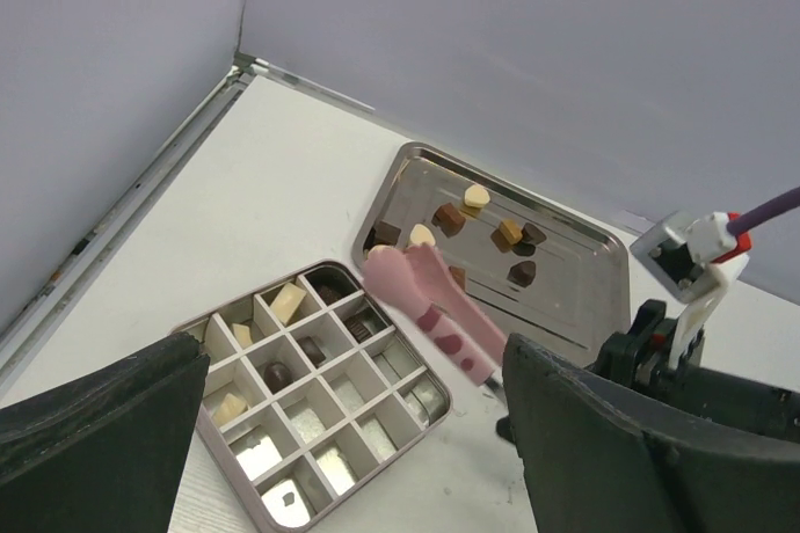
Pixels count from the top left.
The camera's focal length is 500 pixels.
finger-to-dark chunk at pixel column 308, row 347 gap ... 296 millimeters.
